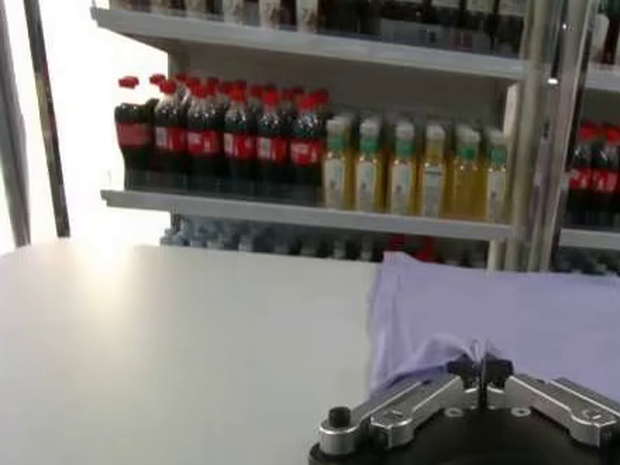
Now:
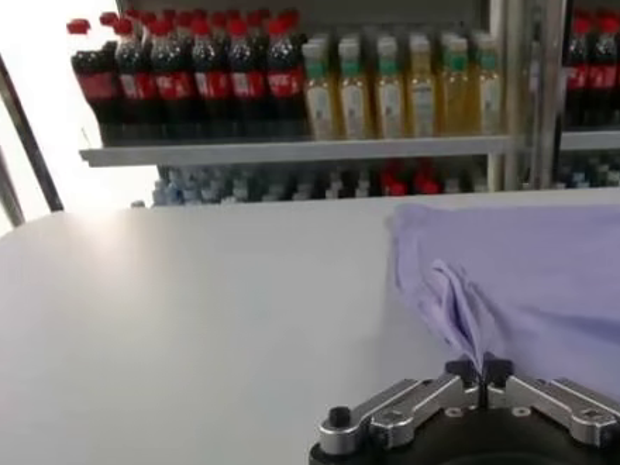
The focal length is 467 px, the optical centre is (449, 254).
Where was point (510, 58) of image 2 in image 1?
[520, 157]
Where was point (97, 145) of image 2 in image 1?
[119, 188]
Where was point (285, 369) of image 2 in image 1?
[249, 413]
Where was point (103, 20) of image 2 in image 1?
[152, 79]
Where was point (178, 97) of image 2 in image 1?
[204, 153]
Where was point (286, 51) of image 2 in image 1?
[311, 124]
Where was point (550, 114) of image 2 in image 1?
[551, 210]
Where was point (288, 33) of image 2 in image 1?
[316, 109]
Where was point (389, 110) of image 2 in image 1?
[399, 188]
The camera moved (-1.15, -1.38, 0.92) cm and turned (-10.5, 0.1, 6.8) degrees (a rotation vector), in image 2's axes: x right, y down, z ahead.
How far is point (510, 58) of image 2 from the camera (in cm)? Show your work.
In image 1: (520, 157)
Lens distortion: small
Without the rotation = (520, 157) rotated by (10.5, -0.1, -6.8) degrees = (505, 55)
Shift in x = 505 - 510 = -5 px, too small to triangulate
Estimated depth ~ 97.8 cm
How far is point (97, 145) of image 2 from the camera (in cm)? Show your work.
In image 1: (119, 188)
Lens distortion: small
Without the rotation = (119, 188) rotated by (10.5, -0.1, -6.8) degrees = (95, 139)
Shift in y = 139 - 145 = -6 px, too small to triangulate
Estimated depth ~ 97.9 cm
